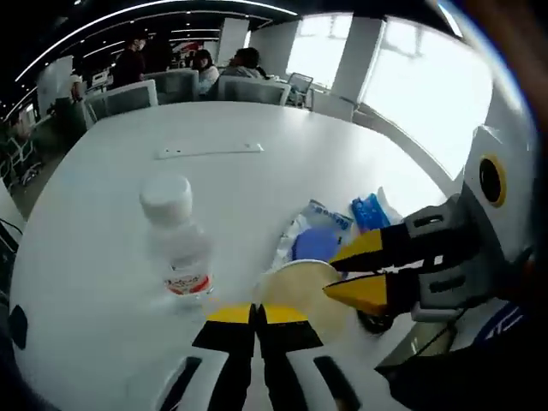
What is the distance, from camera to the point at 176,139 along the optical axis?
19.07 inches

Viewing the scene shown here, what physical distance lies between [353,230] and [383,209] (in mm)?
98

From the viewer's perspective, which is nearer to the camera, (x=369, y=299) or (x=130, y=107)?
(x=369, y=299)

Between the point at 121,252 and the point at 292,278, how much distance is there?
29.4 centimetres

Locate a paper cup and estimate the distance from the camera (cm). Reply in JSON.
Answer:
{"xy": [300, 287], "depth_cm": 10.9}

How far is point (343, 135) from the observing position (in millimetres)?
751

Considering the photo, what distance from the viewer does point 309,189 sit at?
41.4cm

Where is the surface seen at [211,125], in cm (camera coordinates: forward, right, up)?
(57.6, -19.9, 33.3)

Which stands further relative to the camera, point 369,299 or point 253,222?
point 253,222

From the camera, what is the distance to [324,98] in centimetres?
116.6

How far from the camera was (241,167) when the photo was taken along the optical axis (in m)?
0.43

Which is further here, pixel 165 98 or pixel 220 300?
pixel 165 98

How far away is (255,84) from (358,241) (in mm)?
1189

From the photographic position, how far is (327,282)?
0.409ft

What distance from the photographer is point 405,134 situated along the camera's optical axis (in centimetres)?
159.5

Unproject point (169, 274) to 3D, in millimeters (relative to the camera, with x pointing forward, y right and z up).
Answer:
(121, -74, -44)

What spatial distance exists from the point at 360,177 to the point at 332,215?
0.861ft

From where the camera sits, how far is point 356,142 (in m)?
0.73
